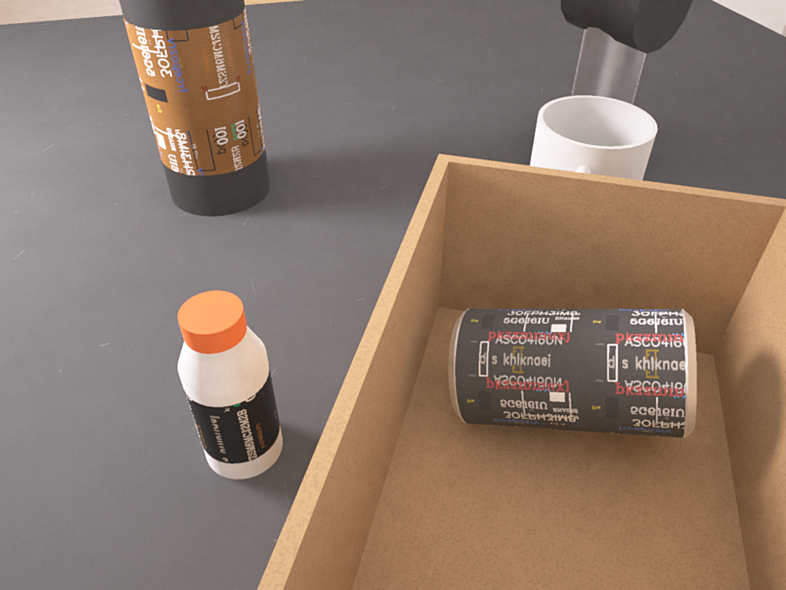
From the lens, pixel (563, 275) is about four hundred twelve millimetres away.
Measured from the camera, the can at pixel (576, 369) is three hundred nineteen millimetres away.
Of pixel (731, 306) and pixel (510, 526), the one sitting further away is pixel (731, 306).
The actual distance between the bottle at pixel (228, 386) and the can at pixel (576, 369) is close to one hundred seventy-one millimetres.
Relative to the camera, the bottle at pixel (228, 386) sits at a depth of three hundred seven millimetres.
